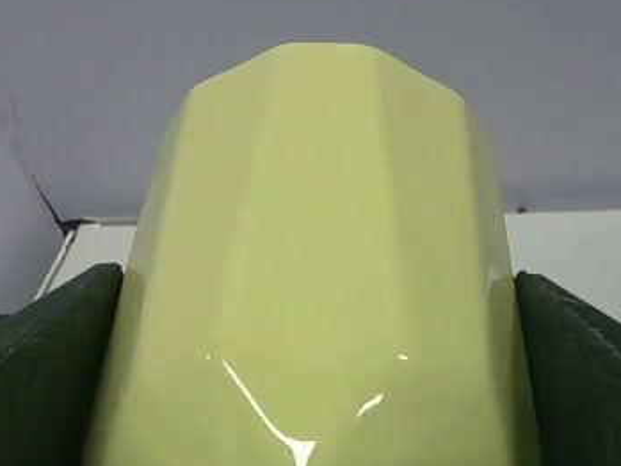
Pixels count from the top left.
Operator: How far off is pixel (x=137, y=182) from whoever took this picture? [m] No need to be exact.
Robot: ~0.77 meters
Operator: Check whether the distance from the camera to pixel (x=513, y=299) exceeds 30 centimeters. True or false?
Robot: false
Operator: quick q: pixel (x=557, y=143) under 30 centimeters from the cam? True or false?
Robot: false
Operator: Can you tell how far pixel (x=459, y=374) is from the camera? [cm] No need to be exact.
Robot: ~10 centimeters
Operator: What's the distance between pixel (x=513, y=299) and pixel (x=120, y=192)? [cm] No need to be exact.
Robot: ~71 centimeters
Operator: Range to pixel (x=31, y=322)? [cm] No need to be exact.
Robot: ~11 centimeters
